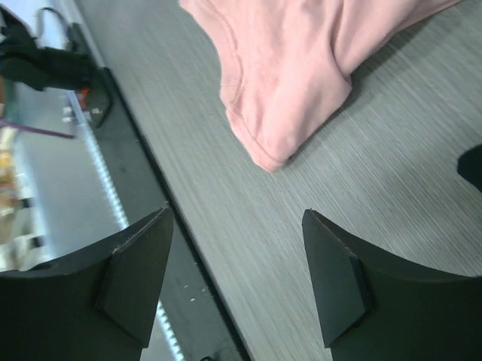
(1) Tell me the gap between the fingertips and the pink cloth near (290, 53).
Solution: 14.7 cm
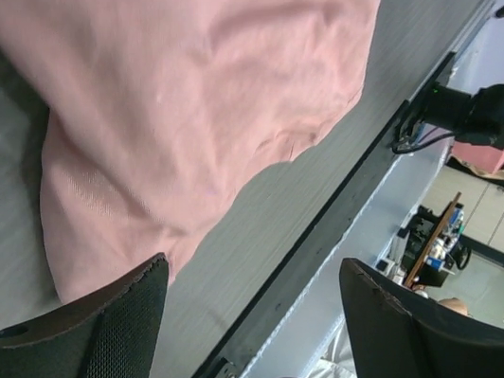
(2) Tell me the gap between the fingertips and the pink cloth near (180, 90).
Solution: 7.8 cm
